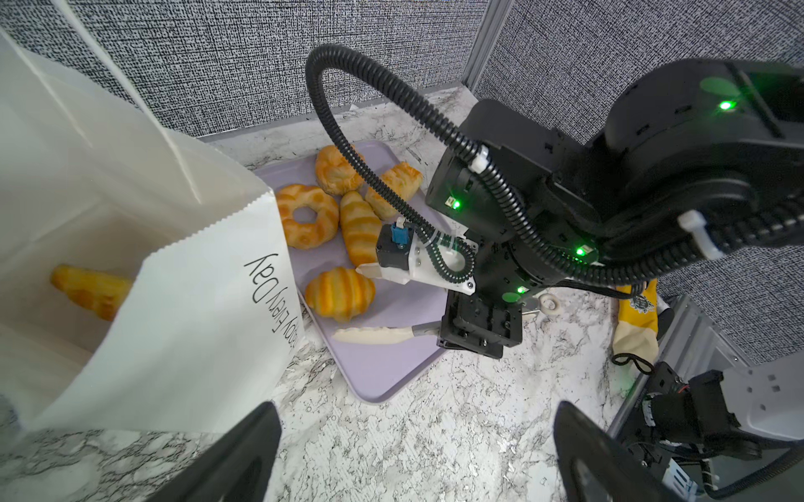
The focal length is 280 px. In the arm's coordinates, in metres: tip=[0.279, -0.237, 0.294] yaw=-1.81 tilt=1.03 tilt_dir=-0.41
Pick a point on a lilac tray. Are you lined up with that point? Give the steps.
Lilac tray: pixel (378, 368)
Spot straight below the gripper: (343, 432)
Offset right in the picture ≈ 0.036 m
Offset up in the picture ≈ 0.068 m
Picture right, in the arm's axes = (cos(yaw), sin(yaw)) = (cos(-1.81), sin(-1.81)) = (-0.237, -0.972)
Picture up, in the arm's axes = (-sin(yaw), cos(yaw)) = (0.972, -0.237)
Move = offset right · picture right + offset up · picture up = 0.036 · (-0.237, -0.972) + 0.068 · (0.972, -0.237) = (0.058, -0.051) m
New position = tip + move = (0.279, -0.237) + (0.058, -0.051) = (0.337, -0.288) m
Length of the move = √(0.058² + (-0.051)²) = 0.077 m
Lined up (within 0.02 m)? 0.077 ≥ 0.02, so no
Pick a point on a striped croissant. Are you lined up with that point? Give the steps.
Striped croissant: pixel (361, 225)
Spot straight below the gripper: (343, 432)
Offset right in the picture ≈ -0.008 m (measured in the arm's xy plane; from this camera angle, the point appears right of the landing spot)
Offset up in the picture ≈ 0.251 m
Picture right, in the arm's axes = (cos(yaw), sin(yaw)) = (cos(-1.81), sin(-1.81)) = (-0.237, -0.972)
Picture up, in the arm's axes = (-sin(yaw), cos(yaw)) = (0.972, -0.237)
Move = offset right · picture right + offset up · picture up = -0.008 · (-0.237, -0.972) + 0.251 · (0.972, -0.237) = (0.246, -0.052) m
New position = tip + move = (0.279, -0.237) + (0.246, -0.052) = (0.525, -0.289) m
Length of the move = √(0.246² + (-0.052)²) = 0.251 m
Lined up (within 0.02 m)? 0.251 ≥ 0.02, so no
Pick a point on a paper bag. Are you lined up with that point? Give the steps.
Paper bag: pixel (113, 201)
Spot straight below the gripper: (343, 432)
Offset right in the picture ≈ -0.237 m
Offset up in the picture ≈ 0.169 m
Picture right, in the arm's axes = (cos(yaw), sin(yaw)) = (cos(-1.81), sin(-1.81)) = (-0.237, -0.972)
Picture up, in the arm's axes = (-sin(yaw), cos(yaw)) = (0.972, -0.237)
Move = offset right · picture right + offset up · picture up = -0.237 · (-0.237, -0.972) + 0.169 · (0.972, -0.237) = (0.220, 0.190) m
New position = tip + move = (0.279, -0.237) + (0.220, 0.190) = (0.499, -0.047) m
Length of the move = √(0.220² + 0.190²) = 0.291 m
Lined up (within 0.02 m)? 0.291 ≥ 0.02, so no
